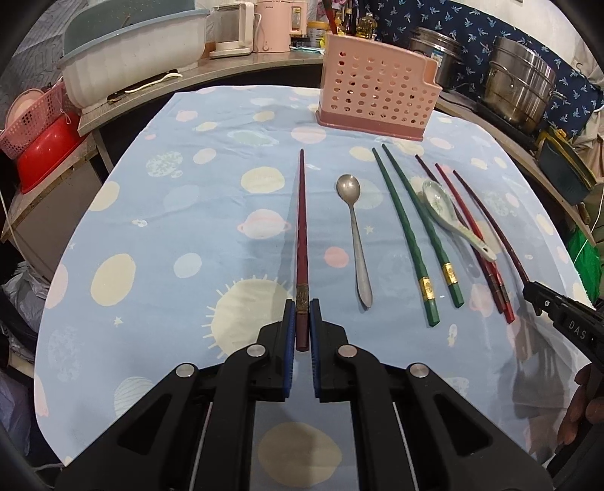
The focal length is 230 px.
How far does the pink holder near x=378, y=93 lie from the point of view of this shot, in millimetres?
about 266 millimeters
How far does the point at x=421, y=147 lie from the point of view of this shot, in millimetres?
about 310 millimeters
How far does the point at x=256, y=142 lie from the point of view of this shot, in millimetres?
about 276 millimeters
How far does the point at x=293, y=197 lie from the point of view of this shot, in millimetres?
about 221 millimeters
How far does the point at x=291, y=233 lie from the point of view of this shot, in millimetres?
about 193 millimeters
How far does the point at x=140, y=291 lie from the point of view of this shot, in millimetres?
about 149 millimeters
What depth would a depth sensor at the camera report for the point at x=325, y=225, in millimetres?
about 201 millimeters
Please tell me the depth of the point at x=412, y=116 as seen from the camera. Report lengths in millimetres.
about 296 millimeters
